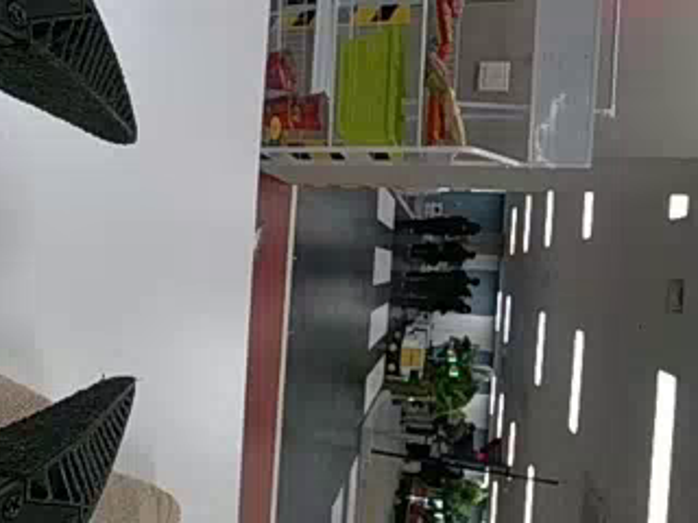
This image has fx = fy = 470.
(1) i need the depth for the surface at (594, 51)
Solution: Approximately 1.55 meters.
(2) i need the depth for the surface at (502, 153)
Solution: Approximately 2.04 meters.
(3) i need the depth for the surface at (518, 57)
Solution: Approximately 2.04 meters.
(4) i need the depth for the surface at (448, 25)
Solution: Approximately 1.47 meters.
